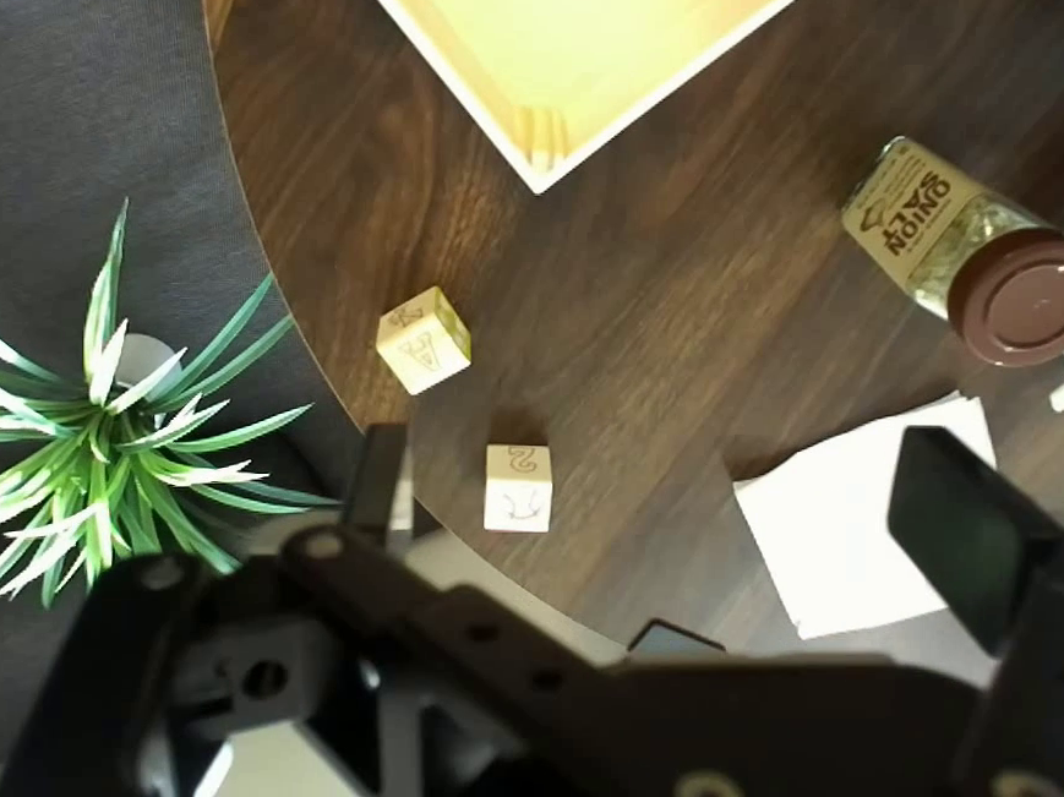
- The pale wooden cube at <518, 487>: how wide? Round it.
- Somewhere near 3 centimeters.
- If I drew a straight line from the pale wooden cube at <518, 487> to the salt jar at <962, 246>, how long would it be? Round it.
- The distance is about 21 centimeters.
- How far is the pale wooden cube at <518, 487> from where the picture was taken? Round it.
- I'd say 42 centimeters.
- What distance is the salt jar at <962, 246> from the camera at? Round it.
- Roughly 30 centimeters from the viewpoint.
